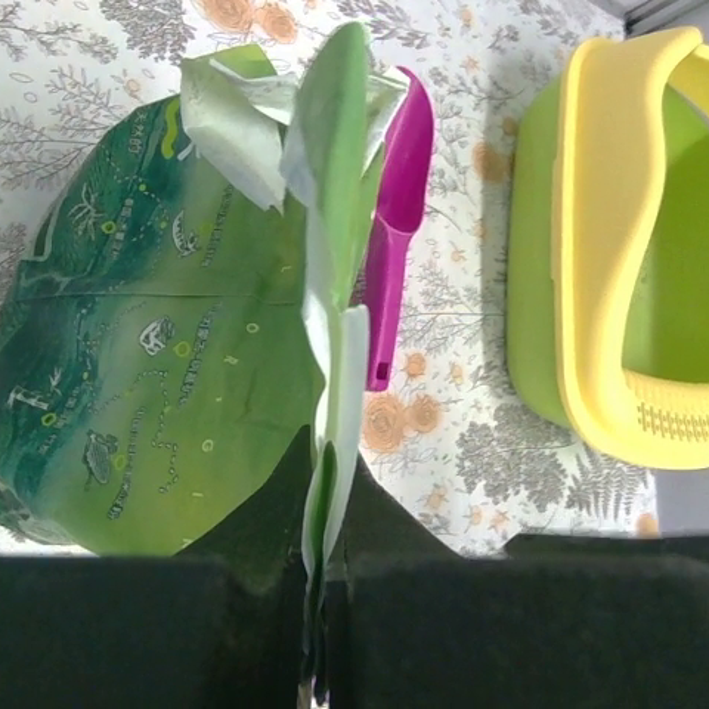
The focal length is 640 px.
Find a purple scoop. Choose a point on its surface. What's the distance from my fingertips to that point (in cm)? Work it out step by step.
Where the fingertips would meet: pixel (326, 441), depth ≈ 14.9 cm
Purple scoop: pixel (408, 139), depth ≈ 45.8 cm
Forward = object depth - fingertip depth = 45.8 - 14.9 = 30.9 cm
Right of the fingertips ≈ 5.5 cm
Down from the fingertips ≈ -17.9 cm
Total distance = sqrt(forward^2 + right^2 + down^2) = sqrt(30.9^2 + 5.5^2 + (-17.9)^2) = 36.1 cm
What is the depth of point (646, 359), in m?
0.680
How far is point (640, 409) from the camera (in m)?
0.503
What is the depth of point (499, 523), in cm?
53.5
